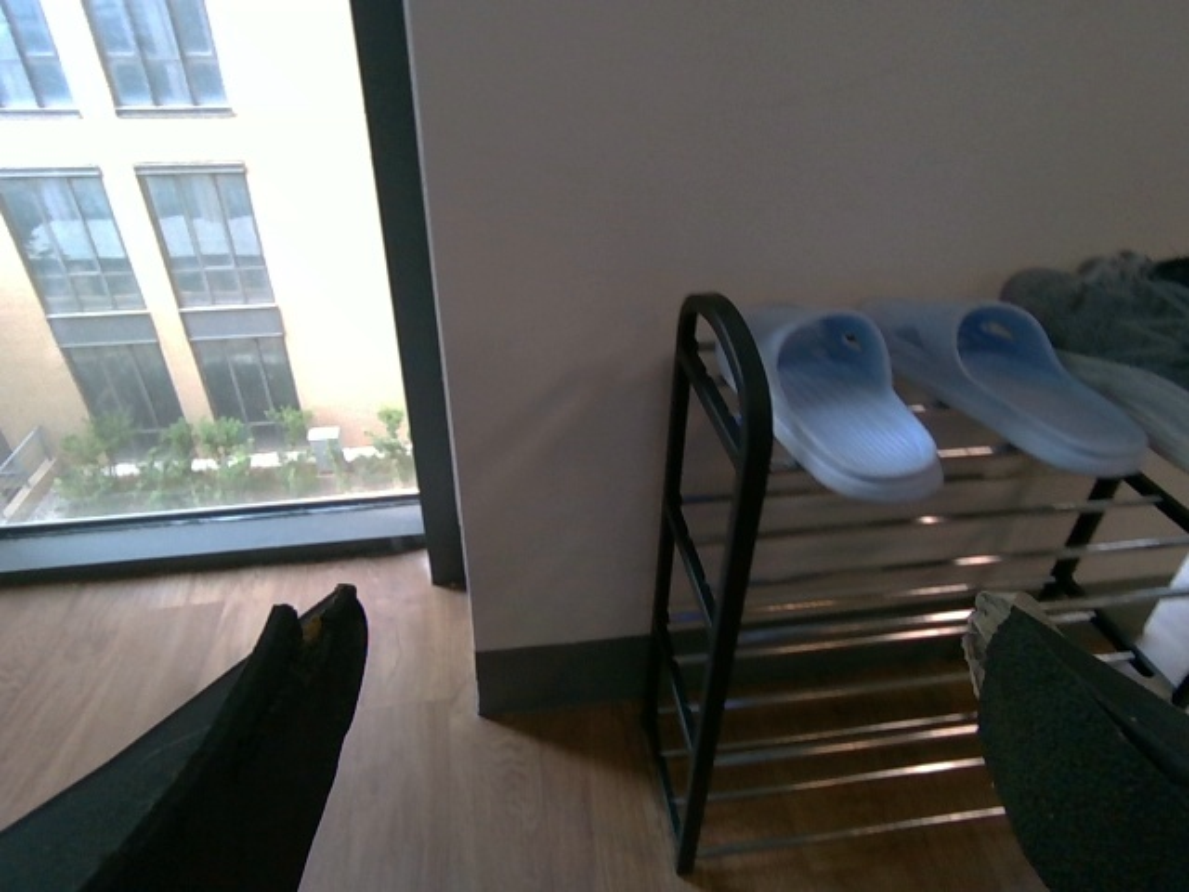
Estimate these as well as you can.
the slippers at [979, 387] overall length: 0.196 m
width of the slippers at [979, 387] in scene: 0.082 m
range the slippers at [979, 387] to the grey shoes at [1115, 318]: 0.116 m
